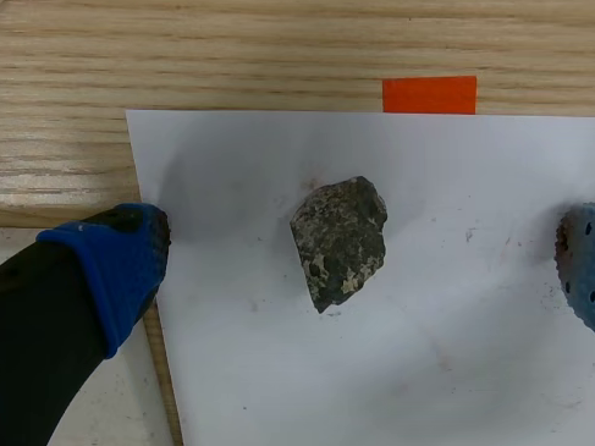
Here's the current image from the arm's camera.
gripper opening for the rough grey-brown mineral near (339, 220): 1.9 centimetres
